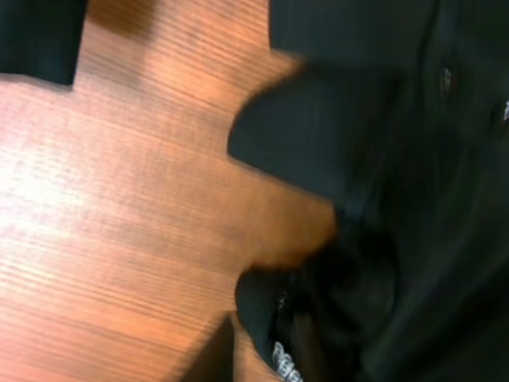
* **hand-frame displacement to the dark garment at (10, 37):** Left 2.9 inches / up 2.7 inches / forward 1.6 inches.
